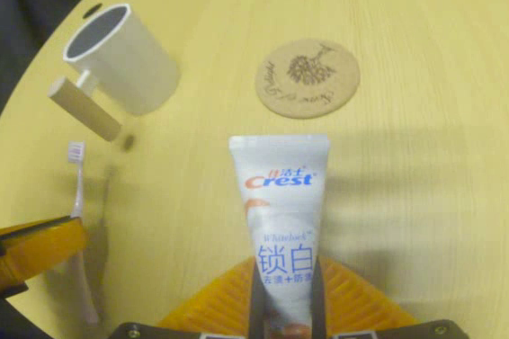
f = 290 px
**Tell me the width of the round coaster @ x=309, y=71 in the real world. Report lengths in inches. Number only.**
3.5

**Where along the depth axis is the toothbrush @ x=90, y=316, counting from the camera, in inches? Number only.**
6.2

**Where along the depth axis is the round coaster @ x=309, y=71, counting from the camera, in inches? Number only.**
9.5

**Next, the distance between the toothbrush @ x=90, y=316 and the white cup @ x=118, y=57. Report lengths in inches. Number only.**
9.7

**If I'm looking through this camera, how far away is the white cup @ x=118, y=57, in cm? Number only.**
19.7

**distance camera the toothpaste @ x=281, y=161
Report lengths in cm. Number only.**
11.3

